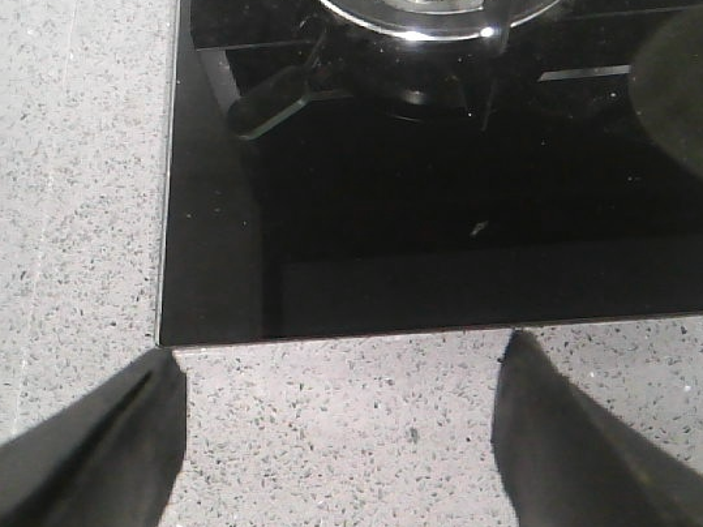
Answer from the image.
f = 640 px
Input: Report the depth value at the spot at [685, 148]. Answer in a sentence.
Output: The range from the camera to the spot at [685, 148] is 12.0 inches.
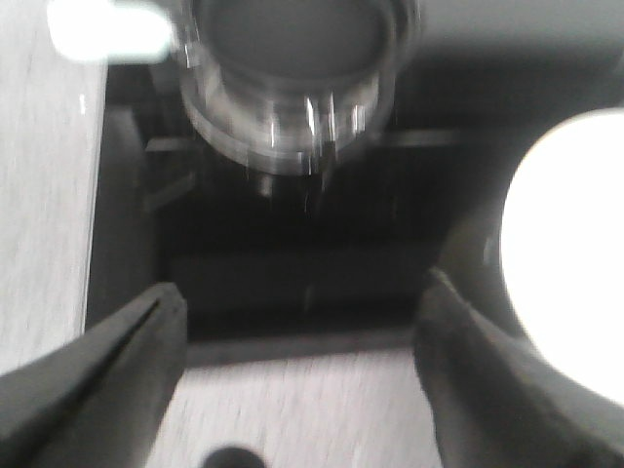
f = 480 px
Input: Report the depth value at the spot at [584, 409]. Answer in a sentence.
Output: The range from the camera to the spot at [584, 409] is 2.7 inches.
